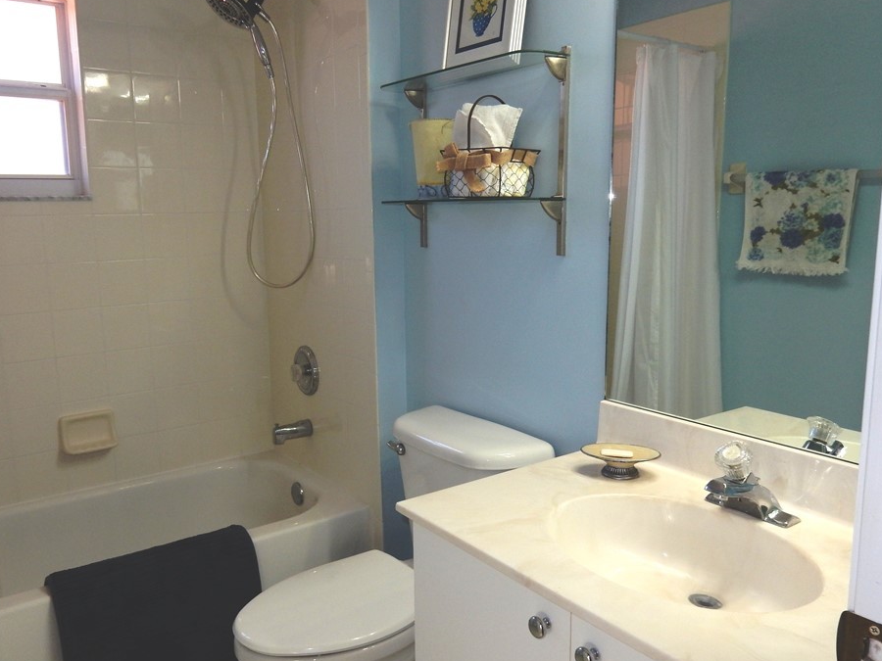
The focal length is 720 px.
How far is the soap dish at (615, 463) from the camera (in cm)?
146.7
